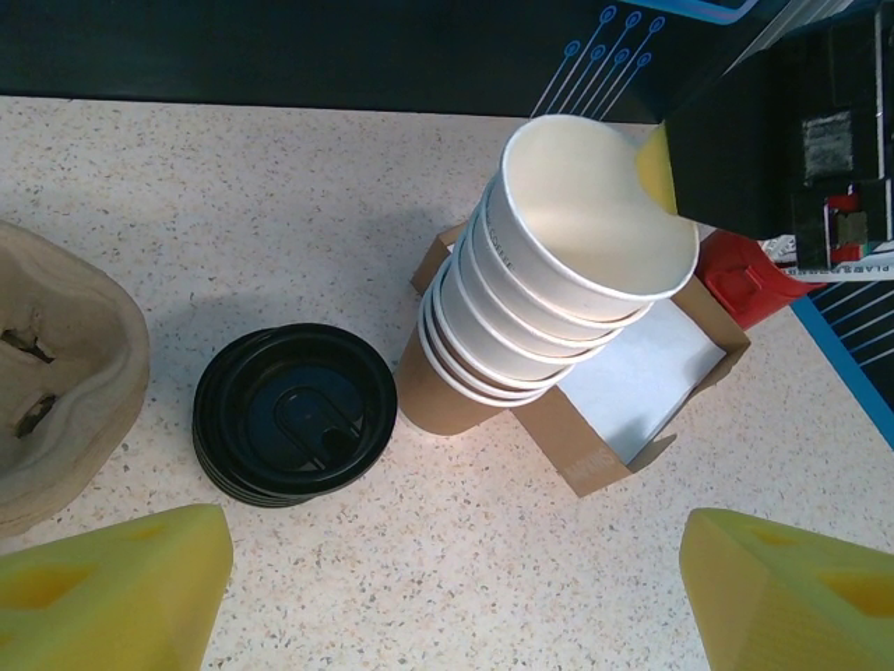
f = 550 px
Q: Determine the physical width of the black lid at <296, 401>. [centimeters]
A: 9.8 centimeters
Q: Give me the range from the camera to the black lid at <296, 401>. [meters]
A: 0.282 meters
